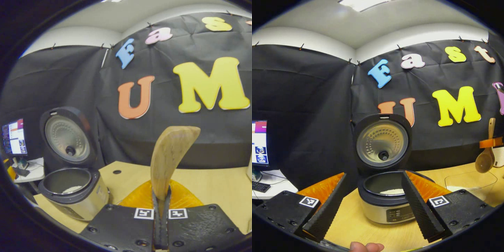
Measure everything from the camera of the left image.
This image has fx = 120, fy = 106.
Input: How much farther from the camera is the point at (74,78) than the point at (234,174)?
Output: Roughly 0.57m.
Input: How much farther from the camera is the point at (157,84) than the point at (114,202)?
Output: Roughly 0.30m.
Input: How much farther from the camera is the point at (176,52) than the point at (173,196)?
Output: Roughly 0.46m.
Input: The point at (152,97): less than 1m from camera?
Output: Yes
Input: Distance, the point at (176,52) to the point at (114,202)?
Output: Just about 0.95m.
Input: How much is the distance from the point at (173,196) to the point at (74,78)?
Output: approx 1.10m
